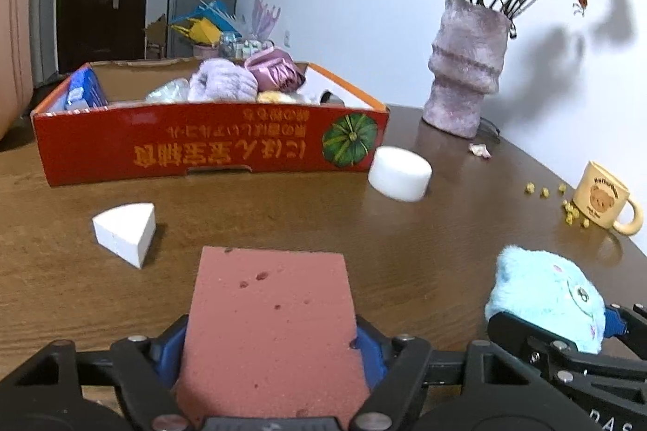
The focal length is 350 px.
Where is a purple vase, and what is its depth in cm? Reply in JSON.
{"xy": [466, 75], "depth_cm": 45.6}
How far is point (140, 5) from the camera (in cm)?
340.2
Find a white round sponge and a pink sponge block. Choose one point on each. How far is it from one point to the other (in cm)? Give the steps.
White round sponge: pixel (400, 172), depth ≈ 30.0 cm
Pink sponge block: pixel (272, 322), depth ≈ 13.3 cm
Gap across the image ≈ 14.9 cm
Depth gap = 30.0 − 13.3 = 16.7 cm
Total distance = √(gap across the image² + depth gap²) = √(14.9² + 16.7²) = 22.4 cm
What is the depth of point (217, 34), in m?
2.15
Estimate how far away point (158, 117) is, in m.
0.26
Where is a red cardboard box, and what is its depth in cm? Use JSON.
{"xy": [209, 152], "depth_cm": 29.0}
